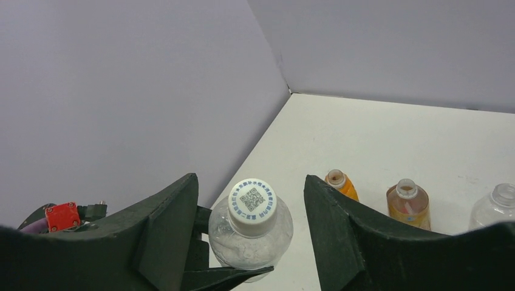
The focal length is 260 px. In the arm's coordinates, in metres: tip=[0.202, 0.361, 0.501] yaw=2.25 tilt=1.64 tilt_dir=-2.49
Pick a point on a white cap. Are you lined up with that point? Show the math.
White cap: pixel (252, 198)
Where the gripper would land, going straight down: (262, 192)
Gap right in the picture ≈ -0.005 m
Gap up in the picture ≈ -0.003 m
Picture right, in the arm's axes = (cos(yaw), sin(yaw)) = (cos(2.25), sin(2.25)) = (-0.628, 0.778)
Picture up, in the arm's axes = (-sin(yaw), cos(yaw)) = (-0.778, -0.628)
Move = gap right * picture right + gap up * picture up = -0.005 * (-0.628, 0.778) + (-0.003) * (-0.778, -0.628) = (0.005, -0.002) m
Target = tip + move = (0.202, 0.361) + (0.005, -0.002) = (0.207, 0.359) m
Length of the move = sqrt(0.005^2 + (-0.002)^2) = 0.005 m
Lined up (within 0.02 m)? 0.005 < 0.02, so yes
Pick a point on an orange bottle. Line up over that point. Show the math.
Orange bottle: pixel (337, 179)
Where the gripper would land, going straight down: (262, 192)
Gap right in the picture ≈ 0.023 m
Gap up in the picture ≈ 0.187 m
Picture right, in the arm's axes = (cos(yaw), sin(yaw)) = (cos(2.25), sin(2.25)) = (-0.628, 0.778)
Picture up, in the arm's axes = (-sin(yaw), cos(yaw)) = (-0.778, -0.628)
Move = gap right * picture right + gap up * picture up = 0.023 * (-0.628, 0.778) + 0.187 * (-0.778, -0.628) = (-0.160, -0.100) m
Target = tip + move = (0.202, 0.361) + (-0.160, -0.100) = (0.042, 0.261) m
Length of the move = sqrt((-0.160)^2 + (-0.100)^2) = 0.189 m
Lined up to begin with (within 0.02 m)? 0.189 >= 0.02, so no
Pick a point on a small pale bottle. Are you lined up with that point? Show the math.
Small pale bottle: pixel (406, 195)
Where the gripper would land, going straight down: (262, 192)
Gap right in the picture ≈ 0.120 m
Gap up in the picture ≈ 0.147 m
Picture right, in the arm's axes = (cos(yaw), sin(yaw)) = (cos(2.25), sin(2.25)) = (-0.628, 0.778)
Picture up, in the arm's axes = (-sin(yaw), cos(yaw)) = (-0.778, -0.628)
Move = gap right * picture right + gap up * picture up = 0.120 * (-0.628, 0.778) + 0.147 * (-0.778, -0.628) = (-0.190, 0.001) m
Target = tip + move = (0.202, 0.361) + (-0.190, 0.001) = (0.012, 0.362) m
Length of the move = sqrt((-0.190)^2 + 0.001^2) = 0.190 m
Lined up (within 0.02 m)? 0.190 >= 0.02, so no
